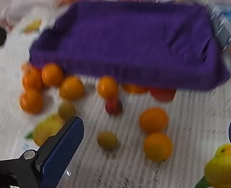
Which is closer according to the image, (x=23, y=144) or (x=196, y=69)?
(x=196, y=69)

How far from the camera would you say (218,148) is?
7.26 inches

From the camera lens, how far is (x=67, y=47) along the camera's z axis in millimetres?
347

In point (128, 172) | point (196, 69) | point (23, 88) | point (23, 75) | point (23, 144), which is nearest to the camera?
point (128, 172)

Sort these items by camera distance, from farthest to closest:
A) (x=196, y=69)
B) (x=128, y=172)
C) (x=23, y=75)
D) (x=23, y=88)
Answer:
(x=23, y=88) → (x=23, y=75) → (x=196, y=69) → (x=128, y=172)

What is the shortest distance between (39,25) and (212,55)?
44.9 centimetres

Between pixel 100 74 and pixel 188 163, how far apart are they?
18.3 cm

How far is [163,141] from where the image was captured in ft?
0.605

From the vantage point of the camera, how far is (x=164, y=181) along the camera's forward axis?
17.8cm

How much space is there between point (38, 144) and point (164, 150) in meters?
0.178

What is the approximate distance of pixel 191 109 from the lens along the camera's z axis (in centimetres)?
22.5

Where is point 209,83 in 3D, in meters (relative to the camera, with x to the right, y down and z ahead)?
(0.134, -0.012, 0.222)

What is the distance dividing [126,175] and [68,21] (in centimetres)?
34.7

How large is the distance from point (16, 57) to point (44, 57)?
5.60 inches

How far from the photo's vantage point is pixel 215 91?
0.755 feet

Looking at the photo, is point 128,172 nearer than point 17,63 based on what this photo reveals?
Yes

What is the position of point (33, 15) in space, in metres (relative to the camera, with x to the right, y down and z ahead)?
(-0.289, -0.242, 0.494)

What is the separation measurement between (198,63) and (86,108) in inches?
7.40

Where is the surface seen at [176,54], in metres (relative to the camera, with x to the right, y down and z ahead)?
(0.103, -0.068, 0.280)

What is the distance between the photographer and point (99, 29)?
36.4 cm

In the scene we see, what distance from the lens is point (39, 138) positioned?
23.9 centimetres

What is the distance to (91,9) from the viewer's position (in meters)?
0.401

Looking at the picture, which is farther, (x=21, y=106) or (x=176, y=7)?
(x=176, y=7)
